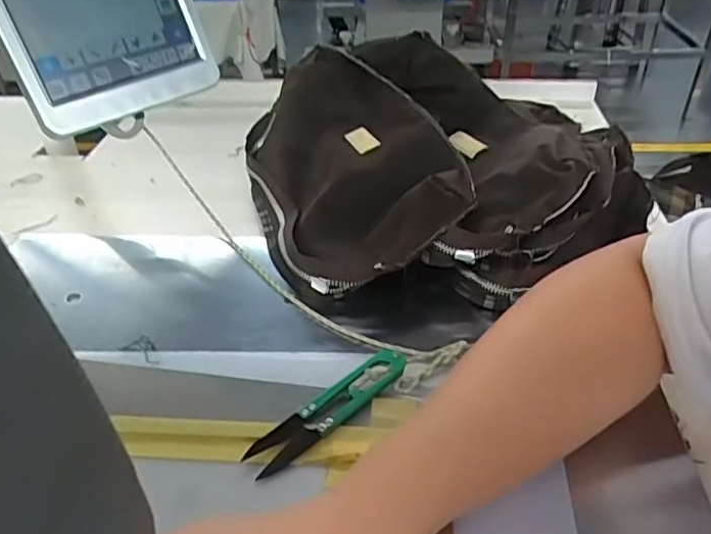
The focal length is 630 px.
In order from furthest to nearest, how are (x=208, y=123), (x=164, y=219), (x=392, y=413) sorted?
(x=208, y=123) → (x=164, y=219) → (x=392, y=413)

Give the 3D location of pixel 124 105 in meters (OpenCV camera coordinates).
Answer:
(-0.176, -0.123, 0.475)

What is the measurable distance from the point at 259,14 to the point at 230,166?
1797 mm

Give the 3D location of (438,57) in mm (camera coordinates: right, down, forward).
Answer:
(72, -180, 539)

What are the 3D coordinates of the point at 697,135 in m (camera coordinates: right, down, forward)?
(1.278, -0.493, 2.339)

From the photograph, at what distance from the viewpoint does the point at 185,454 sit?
329 mm

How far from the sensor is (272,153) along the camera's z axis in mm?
534

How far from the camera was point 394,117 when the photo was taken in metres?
0.50

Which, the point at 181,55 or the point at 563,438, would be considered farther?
the point at 181,55

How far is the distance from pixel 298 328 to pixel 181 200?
0.22m

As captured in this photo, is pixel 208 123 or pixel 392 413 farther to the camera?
pixel 208 123

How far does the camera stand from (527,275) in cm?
39.7

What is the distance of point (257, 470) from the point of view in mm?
320

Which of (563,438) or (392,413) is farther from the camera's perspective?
(392,413)

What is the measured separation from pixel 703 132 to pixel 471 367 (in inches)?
95.86

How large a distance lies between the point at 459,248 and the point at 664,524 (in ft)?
0.65

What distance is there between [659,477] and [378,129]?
1.019 feet

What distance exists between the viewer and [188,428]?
34.1cm

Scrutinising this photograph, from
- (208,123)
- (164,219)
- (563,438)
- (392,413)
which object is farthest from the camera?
(208,123)

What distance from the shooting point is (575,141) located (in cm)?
44.9

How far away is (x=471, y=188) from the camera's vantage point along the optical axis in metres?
0.44

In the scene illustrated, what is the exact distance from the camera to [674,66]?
2218 mm

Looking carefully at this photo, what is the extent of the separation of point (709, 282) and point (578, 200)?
0.456 ft
